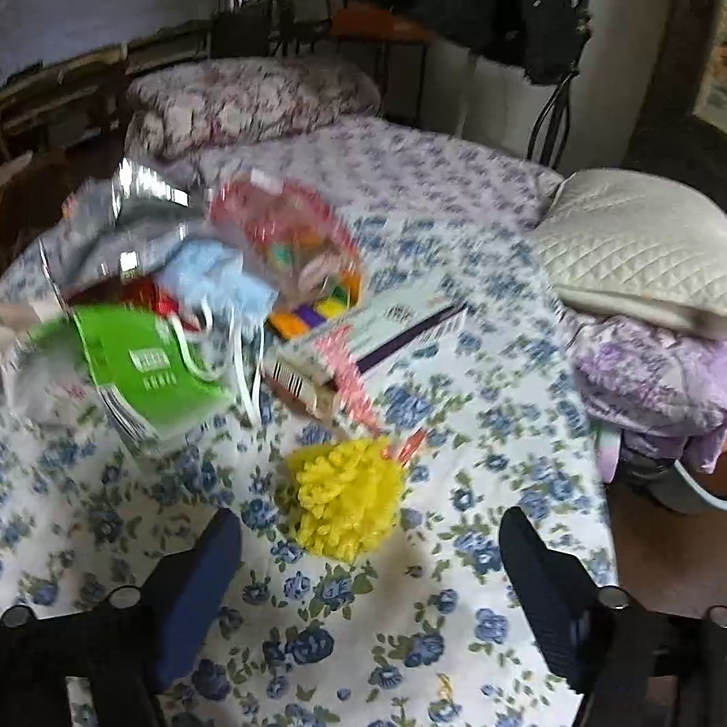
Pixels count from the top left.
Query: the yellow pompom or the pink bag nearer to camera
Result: The yellow pompom.
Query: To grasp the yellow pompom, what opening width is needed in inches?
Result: 1.3 inches
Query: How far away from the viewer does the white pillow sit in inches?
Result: The white pillow sits about 15.0 inches away.
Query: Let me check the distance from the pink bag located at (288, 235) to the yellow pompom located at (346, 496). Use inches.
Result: Approximately 4.9 inches.
